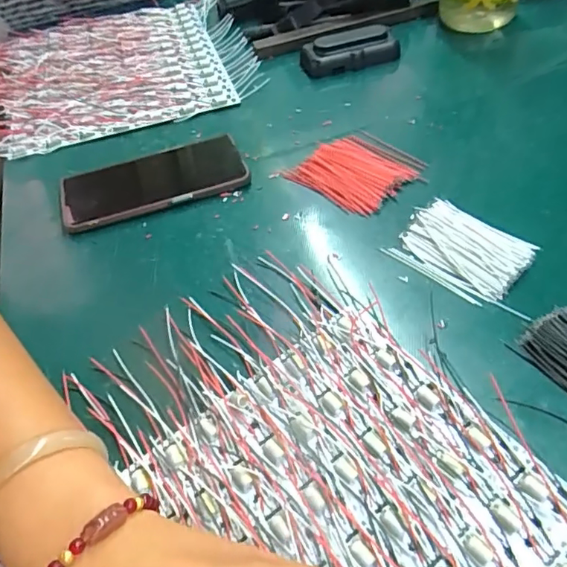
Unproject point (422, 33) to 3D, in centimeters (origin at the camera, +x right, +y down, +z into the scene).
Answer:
(16.5, -29.7, 60.8)

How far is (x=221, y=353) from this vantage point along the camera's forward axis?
1.121ft

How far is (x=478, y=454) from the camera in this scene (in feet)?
0.926

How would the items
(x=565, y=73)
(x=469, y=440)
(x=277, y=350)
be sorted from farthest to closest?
(x=565, y=73)
(x=277, y=350)
(x=469, y=440)

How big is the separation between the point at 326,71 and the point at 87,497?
492mm

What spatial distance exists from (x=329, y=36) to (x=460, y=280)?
347 mm

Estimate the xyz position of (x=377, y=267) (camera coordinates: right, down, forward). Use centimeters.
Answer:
(7.0, -1.2, 38.0)

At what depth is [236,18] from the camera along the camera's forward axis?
64.6 cm

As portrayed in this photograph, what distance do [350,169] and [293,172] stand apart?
5.1 cm

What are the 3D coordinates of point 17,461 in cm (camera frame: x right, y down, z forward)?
(-11.5, 7.7, 22.1)

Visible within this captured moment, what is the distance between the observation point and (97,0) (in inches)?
28.70

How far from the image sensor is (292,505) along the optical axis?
27.4 cm

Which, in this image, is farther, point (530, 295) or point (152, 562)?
point (530, 295)

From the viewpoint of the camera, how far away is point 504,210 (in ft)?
1.307

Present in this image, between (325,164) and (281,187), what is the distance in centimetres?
4.5

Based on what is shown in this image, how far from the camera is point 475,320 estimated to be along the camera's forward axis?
0.344m

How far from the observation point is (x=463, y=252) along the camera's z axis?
371mm

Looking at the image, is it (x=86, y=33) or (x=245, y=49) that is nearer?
(x=245, y=49)

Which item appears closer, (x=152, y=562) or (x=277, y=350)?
(x=152, y=562)

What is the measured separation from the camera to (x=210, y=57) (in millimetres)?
607

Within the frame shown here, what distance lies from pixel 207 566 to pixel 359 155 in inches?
14.01

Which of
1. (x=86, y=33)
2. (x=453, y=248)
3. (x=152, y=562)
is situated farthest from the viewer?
(x=86, y=33)

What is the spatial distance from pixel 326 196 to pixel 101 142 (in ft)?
0.832
